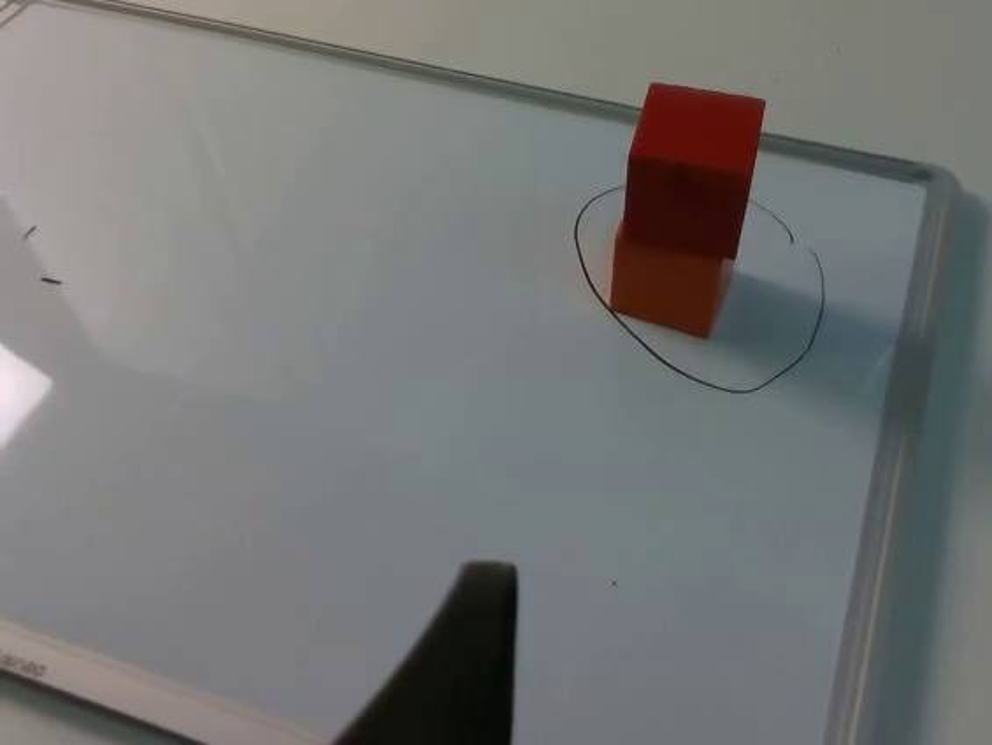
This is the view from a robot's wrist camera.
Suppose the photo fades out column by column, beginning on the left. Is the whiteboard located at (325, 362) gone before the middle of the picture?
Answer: yes
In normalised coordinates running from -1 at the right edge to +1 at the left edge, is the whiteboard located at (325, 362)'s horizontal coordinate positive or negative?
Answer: positive
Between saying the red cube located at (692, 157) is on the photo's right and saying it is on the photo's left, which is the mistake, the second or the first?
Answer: the second
